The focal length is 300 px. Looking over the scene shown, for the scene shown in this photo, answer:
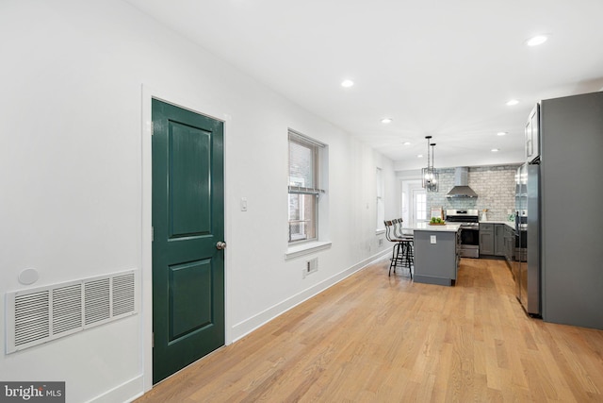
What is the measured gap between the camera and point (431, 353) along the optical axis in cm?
275

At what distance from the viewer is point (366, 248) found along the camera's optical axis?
6582 millimetres

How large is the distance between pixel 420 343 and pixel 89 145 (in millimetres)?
3189

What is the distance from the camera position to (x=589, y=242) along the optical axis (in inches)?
128

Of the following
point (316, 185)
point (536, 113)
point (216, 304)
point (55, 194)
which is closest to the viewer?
point (55, 194)

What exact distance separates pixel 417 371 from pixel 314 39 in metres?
2.87

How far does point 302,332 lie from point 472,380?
1.57 m

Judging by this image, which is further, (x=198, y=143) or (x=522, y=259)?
(x=522, y=259)

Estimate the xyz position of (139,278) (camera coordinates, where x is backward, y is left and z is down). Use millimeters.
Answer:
(-2143, 1136, 543)

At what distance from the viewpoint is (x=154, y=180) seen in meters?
2.25

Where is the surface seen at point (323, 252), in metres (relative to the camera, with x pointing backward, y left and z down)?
(-4.77, -0.35, 0.80)

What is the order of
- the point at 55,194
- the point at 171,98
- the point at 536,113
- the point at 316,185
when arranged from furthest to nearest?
the point at 316,185, the point at 536,113, the point at 171,98, the point at 55,194

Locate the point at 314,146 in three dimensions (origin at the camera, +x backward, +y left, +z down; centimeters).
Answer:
(-493, -21, -88)

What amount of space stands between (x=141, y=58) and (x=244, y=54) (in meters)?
0.96

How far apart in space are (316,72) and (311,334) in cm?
275

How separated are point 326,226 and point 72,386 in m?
3.64

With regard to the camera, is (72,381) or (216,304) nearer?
(72,381)

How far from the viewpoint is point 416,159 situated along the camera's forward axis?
8.73m

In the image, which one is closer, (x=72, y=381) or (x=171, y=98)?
(x=72, y=381)

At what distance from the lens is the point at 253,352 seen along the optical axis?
9.13 ft

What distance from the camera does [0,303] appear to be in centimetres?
153

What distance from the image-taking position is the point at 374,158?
721cm

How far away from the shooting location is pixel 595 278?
10.6ft
